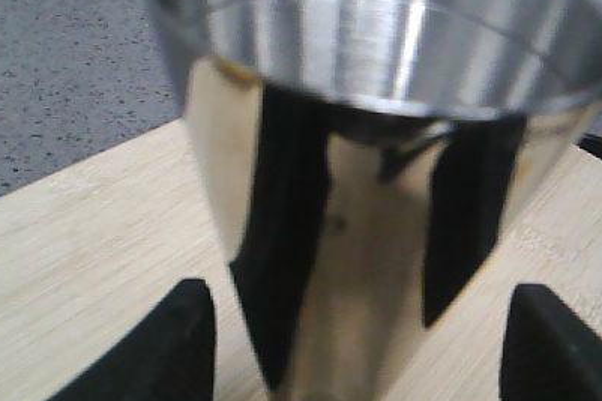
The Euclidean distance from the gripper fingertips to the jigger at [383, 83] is 47 mm.
